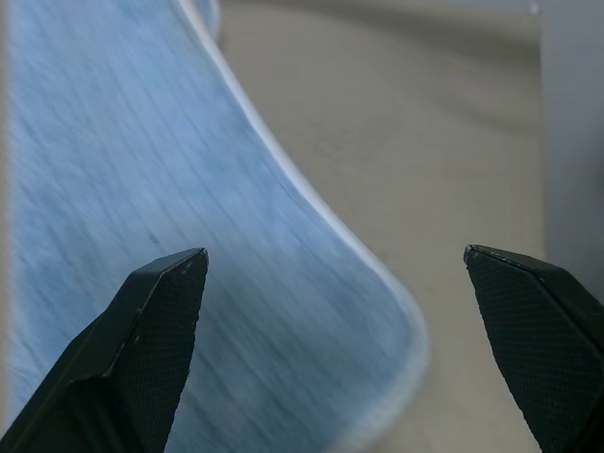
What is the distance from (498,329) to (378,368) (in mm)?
73

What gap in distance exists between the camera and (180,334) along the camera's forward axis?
0.272 feet

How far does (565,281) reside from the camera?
73 mm

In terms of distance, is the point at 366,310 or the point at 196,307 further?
the point at 366,310

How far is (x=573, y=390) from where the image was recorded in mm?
63

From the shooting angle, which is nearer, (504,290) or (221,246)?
(504,290)

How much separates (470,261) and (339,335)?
75 mm

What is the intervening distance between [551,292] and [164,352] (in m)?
0.075

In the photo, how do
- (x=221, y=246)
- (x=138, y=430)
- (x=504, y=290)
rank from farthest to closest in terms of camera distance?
(x=221, y=246) > (x=504, y=290) > (x=138, y=430)

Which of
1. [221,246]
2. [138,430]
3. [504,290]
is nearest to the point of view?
[138,430]

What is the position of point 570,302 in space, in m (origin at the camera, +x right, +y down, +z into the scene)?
(0.048, 0.014, 0.067)

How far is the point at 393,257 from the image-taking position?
0.607ft

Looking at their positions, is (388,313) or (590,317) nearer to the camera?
(590,317)

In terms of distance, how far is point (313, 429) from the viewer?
0.454 feet

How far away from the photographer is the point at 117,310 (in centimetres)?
6.7

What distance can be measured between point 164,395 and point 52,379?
21mm

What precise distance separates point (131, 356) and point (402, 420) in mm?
115

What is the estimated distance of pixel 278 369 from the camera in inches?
5.81

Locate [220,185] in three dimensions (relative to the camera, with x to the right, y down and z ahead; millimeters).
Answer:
(-37, -19, 173)

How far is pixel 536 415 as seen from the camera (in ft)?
0.240

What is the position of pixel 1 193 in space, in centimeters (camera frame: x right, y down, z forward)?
(-13.1, -1.4, 16.3)

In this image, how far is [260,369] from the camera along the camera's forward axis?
145mm

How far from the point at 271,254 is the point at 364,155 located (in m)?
0.085
